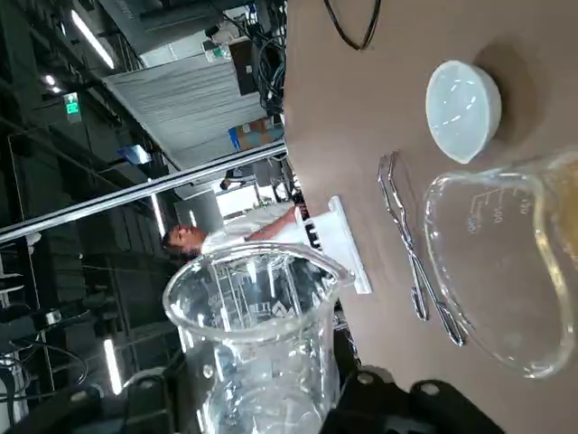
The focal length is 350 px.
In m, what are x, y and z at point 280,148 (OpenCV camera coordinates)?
(-0.037, -0.265, 1.329)

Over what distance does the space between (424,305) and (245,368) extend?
403mm

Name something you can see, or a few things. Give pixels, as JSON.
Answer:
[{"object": "beaker", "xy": [258, 347]}]

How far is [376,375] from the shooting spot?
10.5 cm

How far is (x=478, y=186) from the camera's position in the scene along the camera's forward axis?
0.15 meters

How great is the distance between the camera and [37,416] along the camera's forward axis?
90 mm

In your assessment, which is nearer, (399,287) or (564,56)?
(564,56)

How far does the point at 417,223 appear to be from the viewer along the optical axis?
1.329ft

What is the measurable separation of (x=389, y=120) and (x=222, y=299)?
0.32 meters

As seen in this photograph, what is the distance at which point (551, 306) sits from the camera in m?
0.14

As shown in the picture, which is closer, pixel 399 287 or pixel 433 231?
pixel 433 231

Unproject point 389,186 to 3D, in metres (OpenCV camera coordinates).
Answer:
(0.128, -0.041, 0.451)

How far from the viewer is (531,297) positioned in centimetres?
14.6

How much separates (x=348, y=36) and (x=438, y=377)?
479 mm

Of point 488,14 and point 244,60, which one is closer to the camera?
point 488,14

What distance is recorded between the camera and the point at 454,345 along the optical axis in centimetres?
41.3

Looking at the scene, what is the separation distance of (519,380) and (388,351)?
1.527 ft

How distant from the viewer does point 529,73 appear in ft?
0.65
